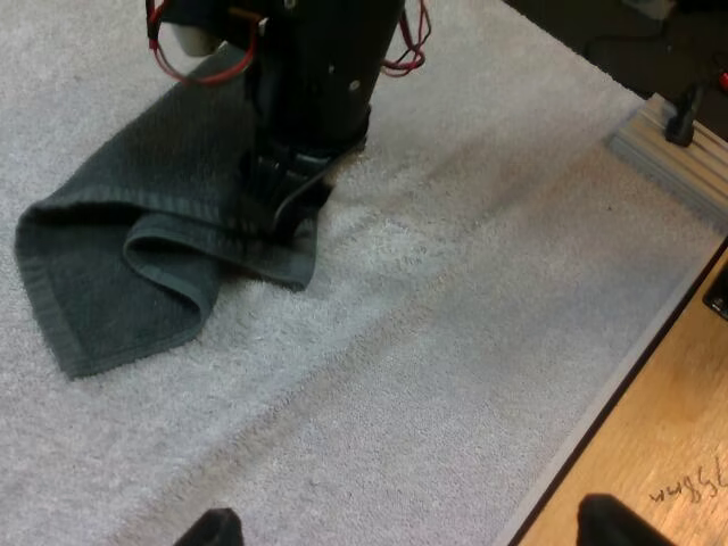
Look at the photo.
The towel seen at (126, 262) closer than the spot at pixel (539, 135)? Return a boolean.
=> true
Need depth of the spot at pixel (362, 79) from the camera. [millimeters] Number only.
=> 346
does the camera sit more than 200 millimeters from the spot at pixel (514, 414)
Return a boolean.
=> true
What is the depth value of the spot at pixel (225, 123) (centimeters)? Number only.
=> 44.9
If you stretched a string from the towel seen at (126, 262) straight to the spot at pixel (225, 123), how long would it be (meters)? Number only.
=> 0.113
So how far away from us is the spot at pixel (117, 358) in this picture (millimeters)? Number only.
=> 368
